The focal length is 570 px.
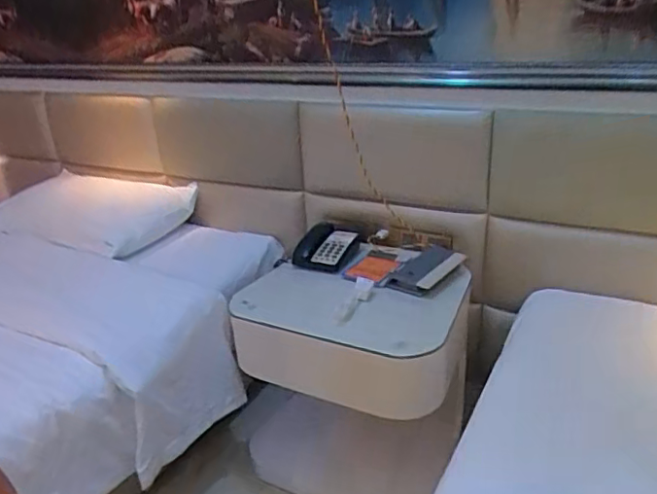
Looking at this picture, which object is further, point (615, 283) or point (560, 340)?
point (615, 283)

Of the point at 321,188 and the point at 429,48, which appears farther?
the point at 321,188

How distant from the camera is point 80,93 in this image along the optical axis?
2240 mm

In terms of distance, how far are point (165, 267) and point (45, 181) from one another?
952 millimetres

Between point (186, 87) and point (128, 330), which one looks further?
point (186, 87)

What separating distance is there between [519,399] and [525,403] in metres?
0.023

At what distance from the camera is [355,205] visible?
187.7 cm

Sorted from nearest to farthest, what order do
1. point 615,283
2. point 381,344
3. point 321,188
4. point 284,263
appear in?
point 381,344, point 615,283, point 284,263, point 321,188

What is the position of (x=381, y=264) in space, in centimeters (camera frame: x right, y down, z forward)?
(16.0, 5.1, 172.9)

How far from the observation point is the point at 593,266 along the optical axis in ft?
5.079

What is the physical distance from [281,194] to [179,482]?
1027 millimetres

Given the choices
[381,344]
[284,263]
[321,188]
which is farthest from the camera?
[321,188]

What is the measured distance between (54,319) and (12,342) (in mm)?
188

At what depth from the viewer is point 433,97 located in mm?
1733

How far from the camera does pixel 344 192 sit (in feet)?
6.140

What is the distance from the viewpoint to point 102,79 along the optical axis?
216.5 cm

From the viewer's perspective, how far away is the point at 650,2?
1.282m

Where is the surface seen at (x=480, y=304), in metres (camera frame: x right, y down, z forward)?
(0.469, 0.178, 1.762)

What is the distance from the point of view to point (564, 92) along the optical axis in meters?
1.496

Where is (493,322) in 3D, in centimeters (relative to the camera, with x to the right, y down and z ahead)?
(51.3, 23.4, 177.8)

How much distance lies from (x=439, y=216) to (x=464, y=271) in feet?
0.904

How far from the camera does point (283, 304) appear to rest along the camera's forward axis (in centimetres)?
155.8

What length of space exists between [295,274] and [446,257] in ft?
1.480
